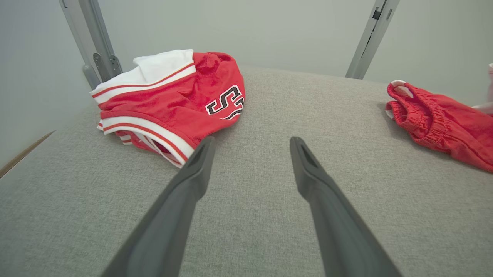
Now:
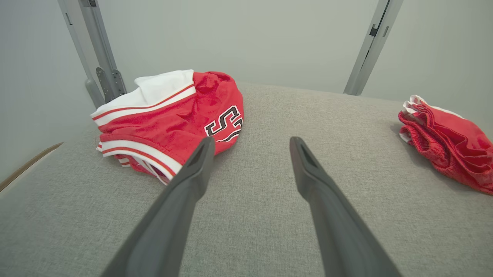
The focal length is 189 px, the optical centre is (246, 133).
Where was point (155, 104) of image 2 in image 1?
[155, 83]
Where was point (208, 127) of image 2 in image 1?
[210, 106]
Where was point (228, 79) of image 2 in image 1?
[228, 59]
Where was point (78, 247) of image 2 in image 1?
[82, 220]
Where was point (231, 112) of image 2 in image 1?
[232, 92]
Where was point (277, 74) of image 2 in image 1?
[277, 59]
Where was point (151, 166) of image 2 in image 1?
[153, 141]
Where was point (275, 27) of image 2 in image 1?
[276, 9]
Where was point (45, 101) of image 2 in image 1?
[42, 86]
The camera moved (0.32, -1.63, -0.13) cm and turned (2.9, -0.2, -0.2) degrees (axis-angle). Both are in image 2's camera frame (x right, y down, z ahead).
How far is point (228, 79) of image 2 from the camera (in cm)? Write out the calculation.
In image 1: (228, 59)
Lens distortion: small
Without the rotation = (228, 59) rotated by (-2.9, 0.2, 0.2) degrees = (229, 70)
Disparity in y = 70 - 79 = -9 px, too small to triangulate
Estimated depth ≈ 34.1 cm
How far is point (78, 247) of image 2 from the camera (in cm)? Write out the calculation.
In image 1: (82, 220)
Lens distortion: too large to triangulate
Estimated depth ≈ 16.2 cm
